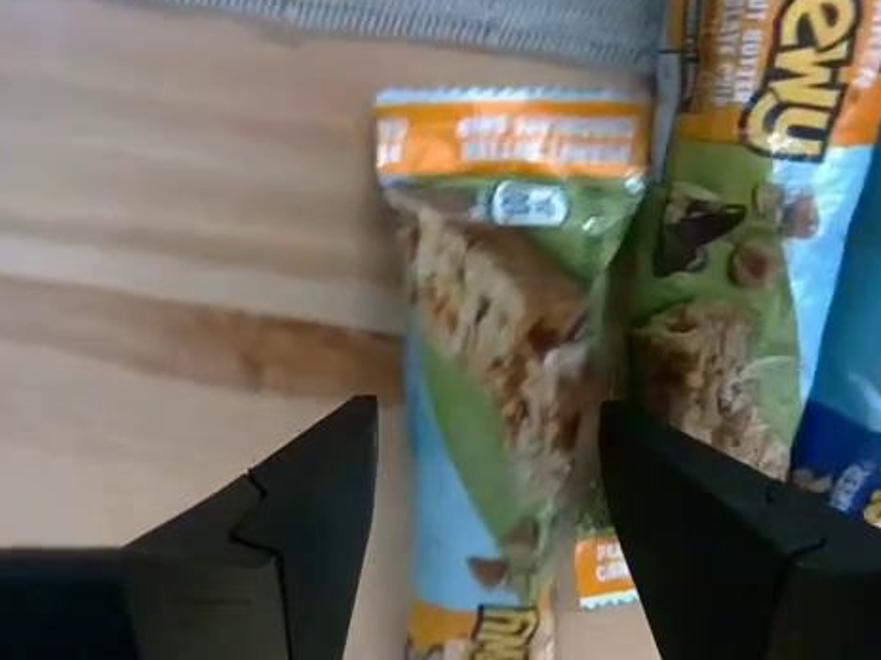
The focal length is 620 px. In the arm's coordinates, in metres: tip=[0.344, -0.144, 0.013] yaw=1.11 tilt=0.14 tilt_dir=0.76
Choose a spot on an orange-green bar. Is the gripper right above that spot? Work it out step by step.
Orange-green bar: pixel (497, 301)
Spot straight below the gripper: (499, 430)
Offset right in the image ~ -0.003 m
Offset up in the image ~ 0.027 m
Image right, in the arm's axes = (cos(yaw), sin(yaw)) = (cos(1.11), sin(1.11)) = (0.445, 0.896)
Image up, in the arm's axes = (-sin(yaw), cos(yaw)) = (-0.896, 0.445)
Move = offset right * image right + offset up * image up = -0.003 * (0.445, 0.896) + 0.027 * (-0.896, 0.445) = (-0.026, 0.009) m
New position = tip + move = (0.344, -0.144) + (-0.026, 0.009) = (0.318, -0.135) m
Length of the move = sqrt((-0.026)**2 + 0.009**2) = 0.028 m
Lined up (within 0.02 m)? 0.028 >= 0.02, so no
